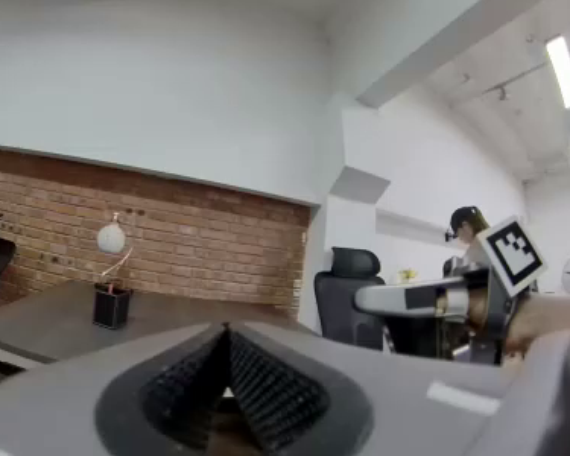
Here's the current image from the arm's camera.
How far is the lamp at (111, 236) located from the pen holder at (111, 309)?
42.0 cm
camera to the pen holder at (111, 309) distance pls
55.4 cm
delta depth the spot at (265, 233) vs the lamp at (111, 236)?
61.6 cm
Depth to the table at (34, 321), please.
38.2 cm
Can you see whether the spot at (22, 291) or the spot at (300, 95) is farther from the camera?
the spot at (300, 95)
Please tell me the depth of the spot at (219, 53) as seen from the camera.
124.5 cm
Give the depth of the spot at (53, 272) relative to the camera.
82.0 cm
